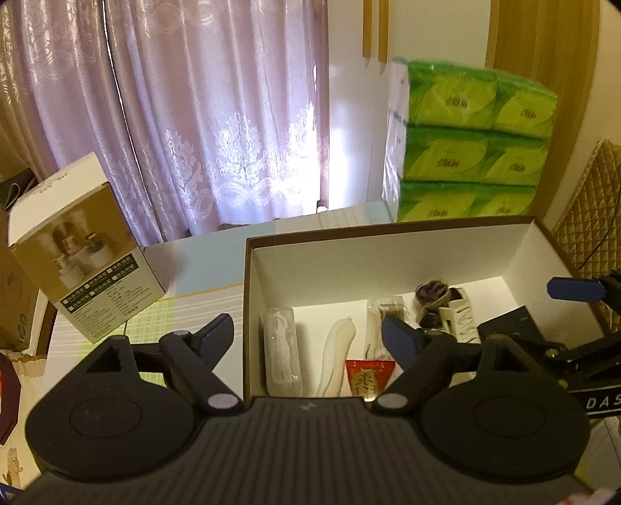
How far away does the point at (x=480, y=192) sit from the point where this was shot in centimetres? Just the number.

38.4

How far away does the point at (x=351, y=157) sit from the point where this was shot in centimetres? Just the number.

126.3

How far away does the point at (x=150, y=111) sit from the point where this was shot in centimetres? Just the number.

94.5

